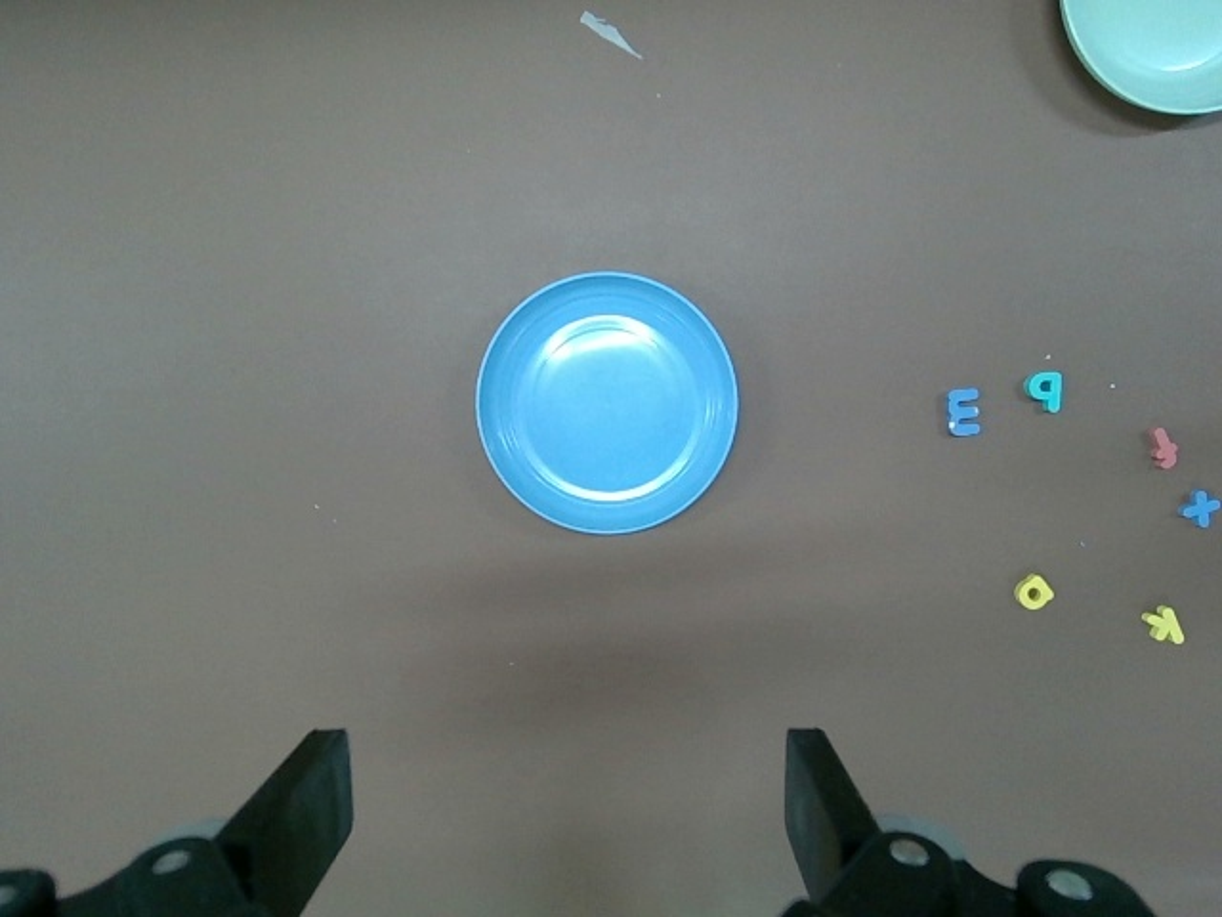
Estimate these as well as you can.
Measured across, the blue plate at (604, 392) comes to 19.6 cm.
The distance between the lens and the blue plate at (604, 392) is 57.5 cm.
